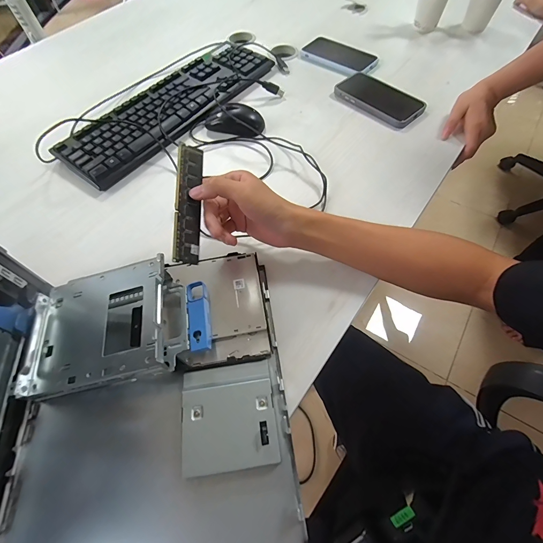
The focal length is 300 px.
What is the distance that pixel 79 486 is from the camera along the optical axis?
0.289m

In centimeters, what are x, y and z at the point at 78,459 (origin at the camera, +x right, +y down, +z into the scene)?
(-19.0, 18.6, 30.0)

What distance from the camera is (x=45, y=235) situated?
44.9 centimetres

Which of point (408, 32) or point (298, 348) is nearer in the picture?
point (298, 348)

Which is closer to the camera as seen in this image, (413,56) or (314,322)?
(314,322)

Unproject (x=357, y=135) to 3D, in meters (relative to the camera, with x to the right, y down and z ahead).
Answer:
(0.150, -0.236, 0.526)

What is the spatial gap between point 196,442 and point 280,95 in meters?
0.594

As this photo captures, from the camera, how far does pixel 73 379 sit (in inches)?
11.70

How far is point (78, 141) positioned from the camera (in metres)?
0.504

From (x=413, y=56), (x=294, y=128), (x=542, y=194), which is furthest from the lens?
(x=542, y=194)

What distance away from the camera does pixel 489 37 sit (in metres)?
0.679

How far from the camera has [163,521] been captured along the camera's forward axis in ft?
0.898

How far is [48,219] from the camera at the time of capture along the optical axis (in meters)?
0.465

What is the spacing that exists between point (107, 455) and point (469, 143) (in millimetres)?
656

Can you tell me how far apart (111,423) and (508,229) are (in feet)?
5.241

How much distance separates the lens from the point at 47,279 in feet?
1.302

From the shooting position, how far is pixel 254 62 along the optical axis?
618 mm

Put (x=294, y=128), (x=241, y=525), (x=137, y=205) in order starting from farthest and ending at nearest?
(x=294, y=128) → (x=137, y=205) → (x=241, y=525)

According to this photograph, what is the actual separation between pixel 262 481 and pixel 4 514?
0.235 metres

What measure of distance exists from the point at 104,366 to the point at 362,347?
436 mm

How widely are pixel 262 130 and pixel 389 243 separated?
329mm

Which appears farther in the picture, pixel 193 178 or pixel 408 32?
pixel 408 32

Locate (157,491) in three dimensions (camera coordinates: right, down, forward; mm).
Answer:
(-108, 207, 286)
